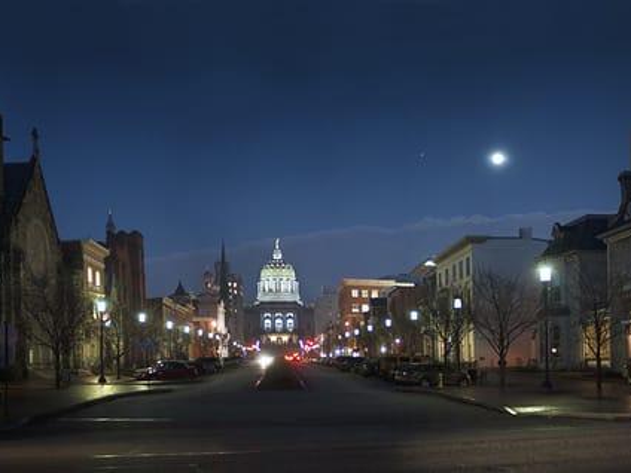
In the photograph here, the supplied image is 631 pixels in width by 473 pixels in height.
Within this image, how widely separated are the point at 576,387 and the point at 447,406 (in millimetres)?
13499

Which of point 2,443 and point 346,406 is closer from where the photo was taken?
point 2,443

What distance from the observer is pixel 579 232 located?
71143 millimetres

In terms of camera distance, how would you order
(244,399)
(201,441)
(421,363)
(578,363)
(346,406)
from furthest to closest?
(578,363) → (421,363) → (244,399) → (346,406) → (201,441)

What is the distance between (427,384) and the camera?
54690 mm

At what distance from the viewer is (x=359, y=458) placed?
18.5 metres

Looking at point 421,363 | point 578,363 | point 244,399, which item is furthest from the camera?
point 578,363

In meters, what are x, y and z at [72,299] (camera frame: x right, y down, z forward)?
(-15.58, 4.05, 65.16)

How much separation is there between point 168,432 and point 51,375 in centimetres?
5138

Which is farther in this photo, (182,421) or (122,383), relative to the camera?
(122,383)

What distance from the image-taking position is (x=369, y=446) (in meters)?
20.8

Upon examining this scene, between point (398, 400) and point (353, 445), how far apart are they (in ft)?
62.9

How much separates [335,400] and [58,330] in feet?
73.1

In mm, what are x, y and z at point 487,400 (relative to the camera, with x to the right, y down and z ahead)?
(6087, 5830, 36589)

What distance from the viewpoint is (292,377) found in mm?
61584

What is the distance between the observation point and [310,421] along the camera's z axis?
29.0m

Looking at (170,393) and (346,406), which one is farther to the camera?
(170,393)

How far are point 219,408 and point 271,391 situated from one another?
13.5m

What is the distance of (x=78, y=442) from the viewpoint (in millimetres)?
22992

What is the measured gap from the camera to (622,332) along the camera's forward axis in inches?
2367

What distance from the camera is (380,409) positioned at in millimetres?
34320

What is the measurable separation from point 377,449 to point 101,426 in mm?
10942

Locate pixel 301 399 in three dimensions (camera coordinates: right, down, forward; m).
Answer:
(-0.58, 6.64, 41.79)
